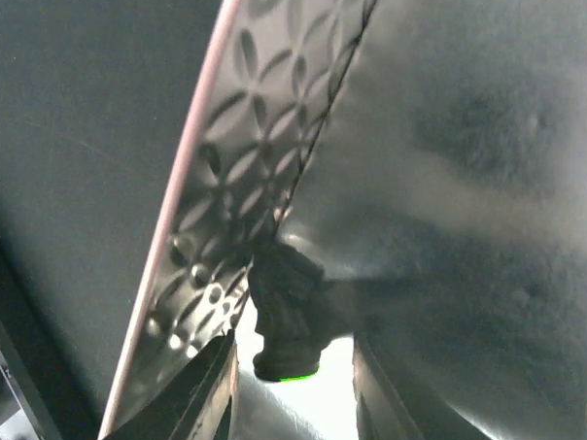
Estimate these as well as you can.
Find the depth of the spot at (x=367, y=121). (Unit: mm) 91 millimeters
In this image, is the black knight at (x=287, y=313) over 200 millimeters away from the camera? no
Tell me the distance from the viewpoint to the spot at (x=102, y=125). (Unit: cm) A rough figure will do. 13 centimeters
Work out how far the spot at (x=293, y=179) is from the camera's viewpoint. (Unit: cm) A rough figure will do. 10 centimeters
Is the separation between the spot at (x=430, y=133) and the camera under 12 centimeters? yes
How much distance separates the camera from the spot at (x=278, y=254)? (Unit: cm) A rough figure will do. 10 centimeters
